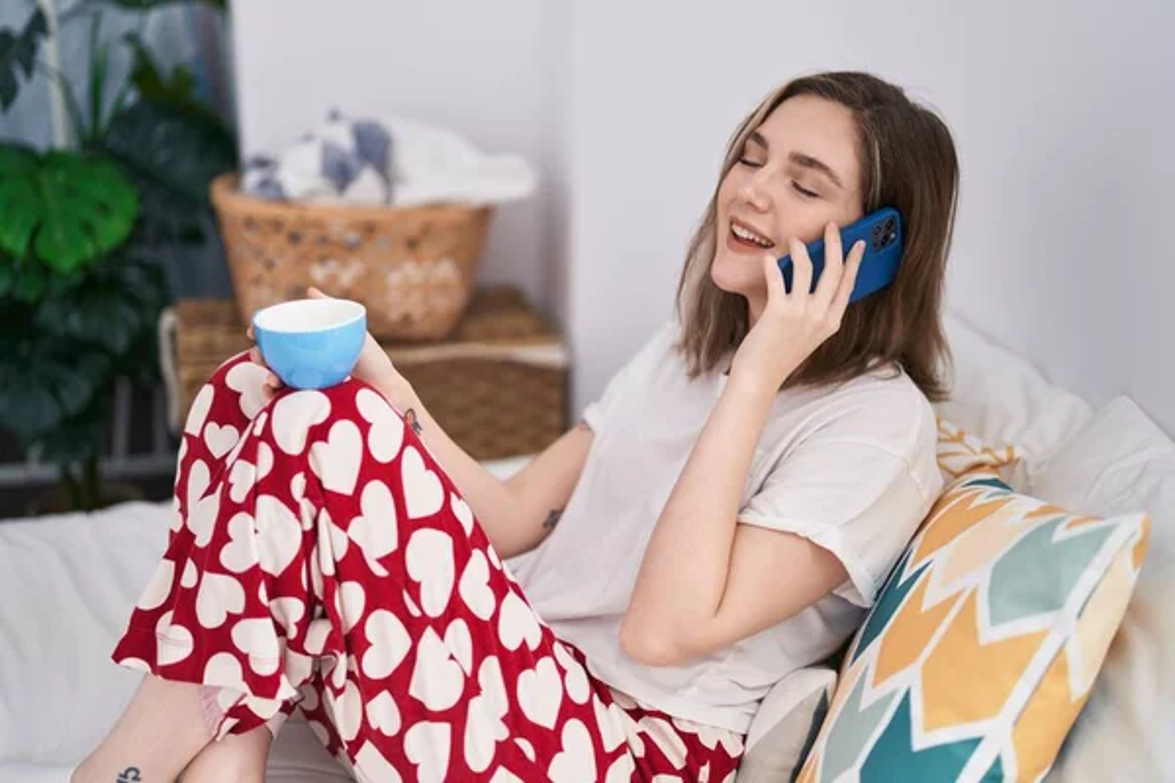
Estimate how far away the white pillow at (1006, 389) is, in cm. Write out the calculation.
Opposite edges: (944, 317), (1074, 435)
Actual size ≈ 20.4 cm
Size in the image = √((1074 - 944)² + (435 - 317)²) = 176 px
Focal length ≈ 1250 px
Depth = focal length × actual size / size in the image = 1250 × 20.4 / 176 = 144.9 cm
